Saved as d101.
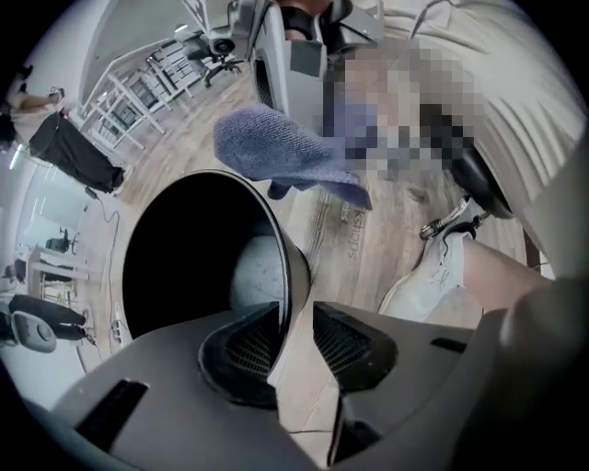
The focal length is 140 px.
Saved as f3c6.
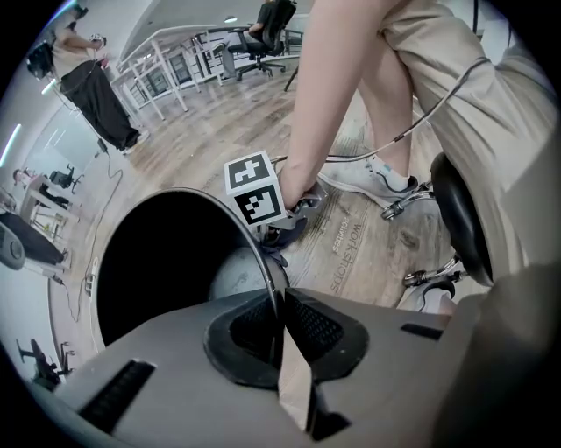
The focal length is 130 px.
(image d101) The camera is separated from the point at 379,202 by 13.4 inches.
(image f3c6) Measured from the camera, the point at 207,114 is 28.0 inches away.
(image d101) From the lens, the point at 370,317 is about 2.7 inches away.
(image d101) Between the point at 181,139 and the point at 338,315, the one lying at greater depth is the point at 181,139.
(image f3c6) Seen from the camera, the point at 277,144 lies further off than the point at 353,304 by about 16.4 inches.
